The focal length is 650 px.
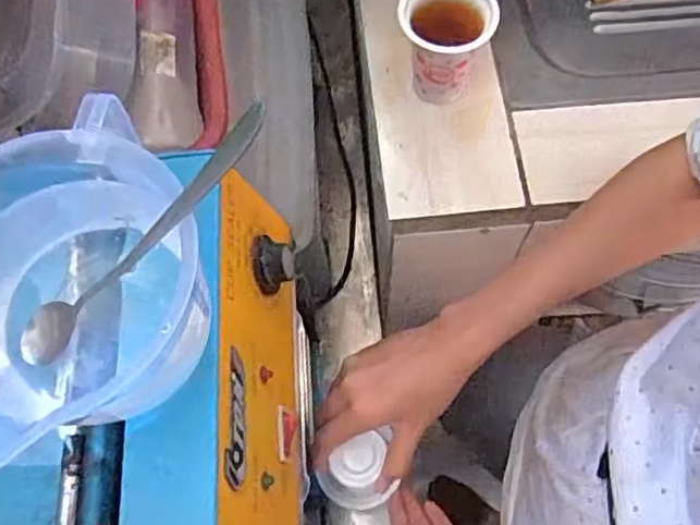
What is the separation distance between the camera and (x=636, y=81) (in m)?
0.54

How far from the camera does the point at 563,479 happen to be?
429 millimetres

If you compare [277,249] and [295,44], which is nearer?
[277,249]

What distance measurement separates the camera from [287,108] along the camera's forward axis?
60.3 cm

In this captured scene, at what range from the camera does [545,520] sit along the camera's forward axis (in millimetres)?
430

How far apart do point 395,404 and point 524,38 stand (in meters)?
0.34

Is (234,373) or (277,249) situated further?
(277,249)

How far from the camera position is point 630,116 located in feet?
1.72

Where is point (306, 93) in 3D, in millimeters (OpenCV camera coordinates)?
(-41, -163, 620)

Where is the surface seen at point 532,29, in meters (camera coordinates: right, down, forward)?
(0.160, -0.203, 0.558)

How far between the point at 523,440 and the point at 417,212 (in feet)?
0.64

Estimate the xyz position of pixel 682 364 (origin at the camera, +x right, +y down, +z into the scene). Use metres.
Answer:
(0.181, 0.055, 0.351)

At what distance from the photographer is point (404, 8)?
0.47 metres

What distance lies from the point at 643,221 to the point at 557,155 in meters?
0.12

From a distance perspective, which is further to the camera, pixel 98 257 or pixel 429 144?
pixel 429 144

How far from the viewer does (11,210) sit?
0.961 feet

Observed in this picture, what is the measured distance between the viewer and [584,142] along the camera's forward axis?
1.692 ft

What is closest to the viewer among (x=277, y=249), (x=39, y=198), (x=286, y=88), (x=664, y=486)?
(x=39, y=198)

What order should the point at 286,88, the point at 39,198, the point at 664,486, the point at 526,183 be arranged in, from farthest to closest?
1. the point at 286,88
2. the point at 526,183
3. the point at 664,486
4. the point at 39,198

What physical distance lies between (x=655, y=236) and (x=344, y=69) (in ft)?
1.63

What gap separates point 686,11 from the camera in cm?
57.7

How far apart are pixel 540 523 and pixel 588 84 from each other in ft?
1.14

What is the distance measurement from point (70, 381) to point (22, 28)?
0.781 feet
